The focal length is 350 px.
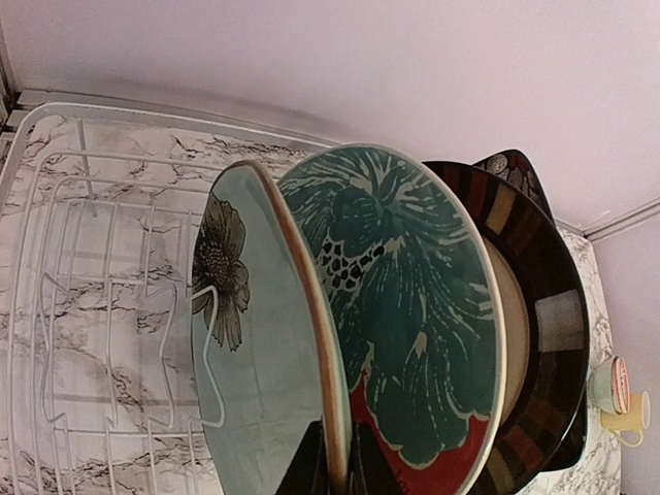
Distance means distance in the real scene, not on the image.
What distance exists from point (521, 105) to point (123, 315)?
0.466m

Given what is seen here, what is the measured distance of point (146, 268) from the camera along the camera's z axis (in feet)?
0.831

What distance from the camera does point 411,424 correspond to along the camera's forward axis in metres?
0.133

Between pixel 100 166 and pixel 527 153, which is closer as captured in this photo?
pixel 100 166

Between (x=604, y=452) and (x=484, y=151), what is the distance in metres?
0.704

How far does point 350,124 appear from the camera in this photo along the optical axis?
388 mm

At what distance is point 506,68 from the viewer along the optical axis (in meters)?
0.301

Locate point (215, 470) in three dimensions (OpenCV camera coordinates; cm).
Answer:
(-9.6, 17.0, 22.6)

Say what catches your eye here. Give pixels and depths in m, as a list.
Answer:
- red plate (413, 309): 0.145 m

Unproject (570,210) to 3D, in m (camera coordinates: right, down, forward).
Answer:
(0.517, -0.095, 0.646)

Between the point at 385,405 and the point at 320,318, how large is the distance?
0.292ft

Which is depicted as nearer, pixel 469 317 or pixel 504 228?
pixel 469 317

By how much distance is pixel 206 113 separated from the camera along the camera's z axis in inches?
12.89

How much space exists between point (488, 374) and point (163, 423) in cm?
23.4

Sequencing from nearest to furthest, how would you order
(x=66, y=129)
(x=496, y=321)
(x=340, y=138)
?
(x=496, y=321) < (x=66, y=129) < (x=340, y=138)

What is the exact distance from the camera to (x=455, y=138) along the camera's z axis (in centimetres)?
41.8

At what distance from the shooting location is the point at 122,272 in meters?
0.242

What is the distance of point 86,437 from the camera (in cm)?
18.7
